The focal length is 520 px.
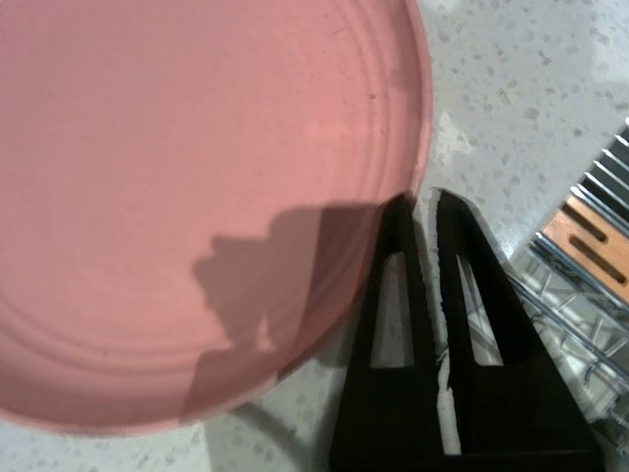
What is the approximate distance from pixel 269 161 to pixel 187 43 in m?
0.053

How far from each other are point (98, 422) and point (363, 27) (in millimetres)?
151

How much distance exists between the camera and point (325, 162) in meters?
0.177

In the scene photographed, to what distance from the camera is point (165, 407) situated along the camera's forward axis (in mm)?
170

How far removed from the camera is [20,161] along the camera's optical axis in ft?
0.655

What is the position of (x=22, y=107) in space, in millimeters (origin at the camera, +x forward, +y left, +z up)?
(201, 104, 46)

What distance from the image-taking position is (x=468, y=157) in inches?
6.79

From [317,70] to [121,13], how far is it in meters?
0.076

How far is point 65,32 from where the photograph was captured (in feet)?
0.656

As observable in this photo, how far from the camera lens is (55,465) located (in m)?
0.194

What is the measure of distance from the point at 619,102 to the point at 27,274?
0.212 meters

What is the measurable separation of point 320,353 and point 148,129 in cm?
10.1

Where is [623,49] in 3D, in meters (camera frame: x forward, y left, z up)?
(0.163, -0.106, 0.064)

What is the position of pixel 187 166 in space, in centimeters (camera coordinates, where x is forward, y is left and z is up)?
(19.1, 4.4, 2.5)

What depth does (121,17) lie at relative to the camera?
0.197 meters

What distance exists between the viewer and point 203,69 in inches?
7.51

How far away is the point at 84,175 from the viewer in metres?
0.197
